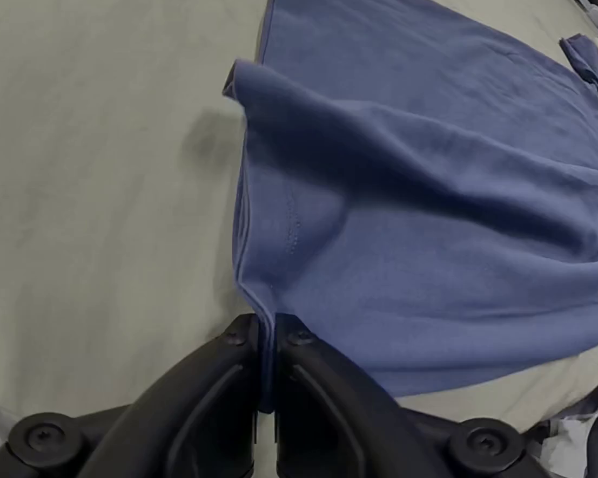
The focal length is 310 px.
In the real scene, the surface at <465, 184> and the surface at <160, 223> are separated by 18 centimeters, point to point.
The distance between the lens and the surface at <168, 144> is 13 centimeters.
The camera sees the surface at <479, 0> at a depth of 26 centimeters.
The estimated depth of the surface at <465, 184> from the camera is 18 centimeters.
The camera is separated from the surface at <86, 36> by 14 centimeters.
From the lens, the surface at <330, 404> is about 7 centimeters away.
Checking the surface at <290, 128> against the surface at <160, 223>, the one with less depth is the surface at <160, 223>.
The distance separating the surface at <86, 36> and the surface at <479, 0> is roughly 43 centimeters.
